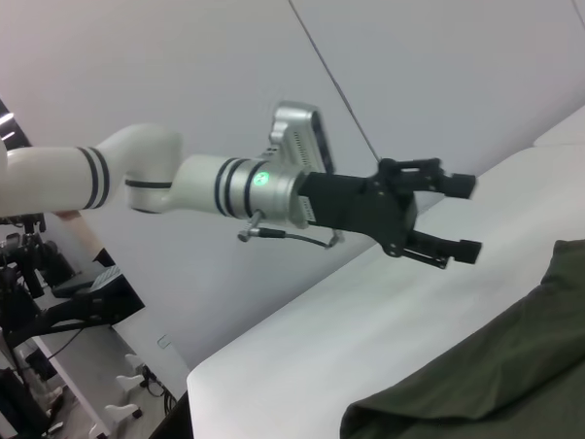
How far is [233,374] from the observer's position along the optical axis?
72.6 centimetres

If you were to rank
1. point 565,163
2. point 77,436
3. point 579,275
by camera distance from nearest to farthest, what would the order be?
point 579,275 → point 565,163 → point 77,436

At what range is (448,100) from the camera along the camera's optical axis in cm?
90.3

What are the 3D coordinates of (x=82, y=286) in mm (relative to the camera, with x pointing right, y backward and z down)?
(-681, -1918, 216)

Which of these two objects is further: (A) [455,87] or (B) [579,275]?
(A) [455,87]

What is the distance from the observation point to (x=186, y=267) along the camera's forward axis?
857 mm

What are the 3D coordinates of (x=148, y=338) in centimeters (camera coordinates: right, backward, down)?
(-42.4, -173.7, 35.1)

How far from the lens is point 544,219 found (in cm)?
62.0

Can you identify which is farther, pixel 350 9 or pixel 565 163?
pixel 350 9

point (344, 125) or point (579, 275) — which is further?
point (344, 125)

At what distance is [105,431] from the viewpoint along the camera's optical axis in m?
3.174

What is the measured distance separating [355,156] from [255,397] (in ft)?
1.335

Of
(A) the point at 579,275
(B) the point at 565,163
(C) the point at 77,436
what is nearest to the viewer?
(A) the point at 579,275

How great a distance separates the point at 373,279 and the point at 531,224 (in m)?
0.206

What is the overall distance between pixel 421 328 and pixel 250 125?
42.1cm

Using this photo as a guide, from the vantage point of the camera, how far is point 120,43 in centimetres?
80.6

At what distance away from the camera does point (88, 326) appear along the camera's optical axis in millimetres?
1758

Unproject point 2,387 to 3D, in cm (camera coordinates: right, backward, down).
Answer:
(-188.8, -386.4, 109.3)

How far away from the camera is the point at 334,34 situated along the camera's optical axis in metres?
0.859

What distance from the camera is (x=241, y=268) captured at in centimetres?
87.0

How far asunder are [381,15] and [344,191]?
1.498 feet

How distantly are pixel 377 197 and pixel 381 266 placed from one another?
29.7cm

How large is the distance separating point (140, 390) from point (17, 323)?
2.111 m
